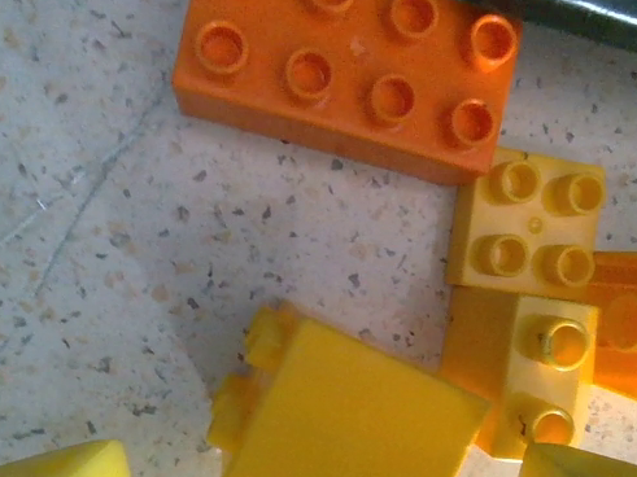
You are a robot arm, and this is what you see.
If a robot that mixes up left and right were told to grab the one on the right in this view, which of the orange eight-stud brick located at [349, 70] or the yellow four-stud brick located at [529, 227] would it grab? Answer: the orange eight-stud brick
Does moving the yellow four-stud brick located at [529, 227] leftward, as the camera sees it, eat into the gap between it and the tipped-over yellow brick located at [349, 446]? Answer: yes
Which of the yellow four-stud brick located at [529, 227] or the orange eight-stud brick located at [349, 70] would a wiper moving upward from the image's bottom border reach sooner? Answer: the yellow four-stud brick
